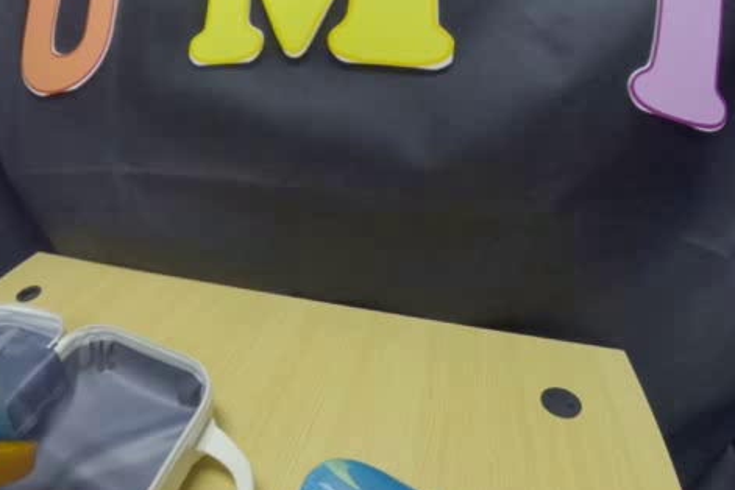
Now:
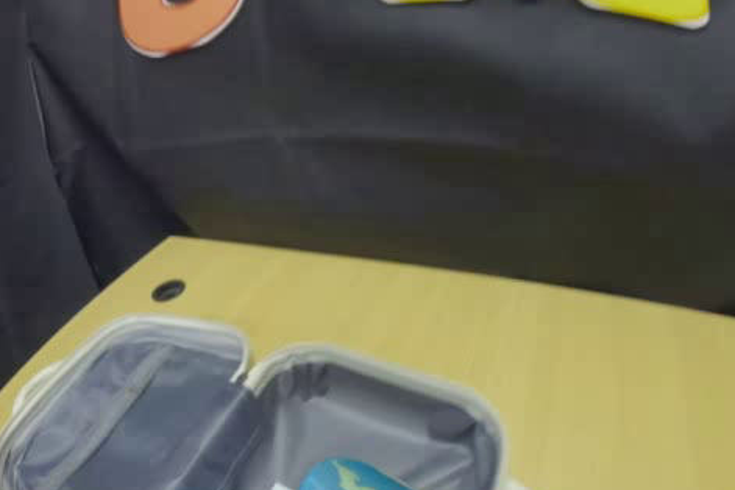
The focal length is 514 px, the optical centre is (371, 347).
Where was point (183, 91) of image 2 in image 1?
[55, 128]
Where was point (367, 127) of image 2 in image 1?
[178, 166]
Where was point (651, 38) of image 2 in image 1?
[398, 82]
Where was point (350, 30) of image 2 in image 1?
[170, 86]
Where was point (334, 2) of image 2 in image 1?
[163, 62]
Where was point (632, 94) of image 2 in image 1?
[384, 137]
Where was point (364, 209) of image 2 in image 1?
[177, 234]
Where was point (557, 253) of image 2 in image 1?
[328, 273]
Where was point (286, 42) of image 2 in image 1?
[127, 93]
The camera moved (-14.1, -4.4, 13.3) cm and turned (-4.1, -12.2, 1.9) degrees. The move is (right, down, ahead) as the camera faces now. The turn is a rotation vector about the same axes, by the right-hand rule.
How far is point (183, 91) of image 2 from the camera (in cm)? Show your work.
Same point in image 1: (55, 128)
Lens distortion: too large to triangulate
Depth ≈ 63.2 cm
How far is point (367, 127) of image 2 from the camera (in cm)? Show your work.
Same point in image 1: (178, 166)
Lens distortion: too large to triangulate
Depth ≈ 56.4 cm
